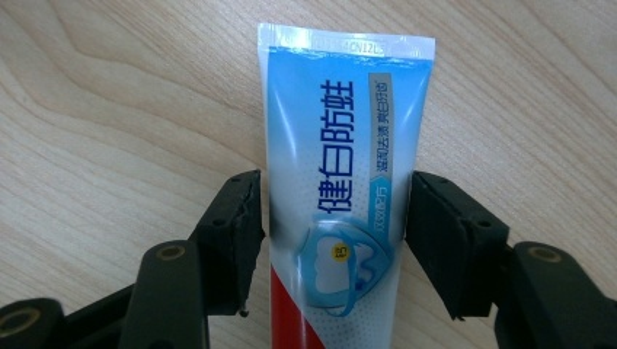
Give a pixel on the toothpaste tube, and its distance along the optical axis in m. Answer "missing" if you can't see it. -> column 338, row 181, 0.10 metres
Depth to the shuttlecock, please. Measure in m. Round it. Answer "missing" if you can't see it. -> missing
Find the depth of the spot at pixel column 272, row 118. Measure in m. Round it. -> about 0.10 metres
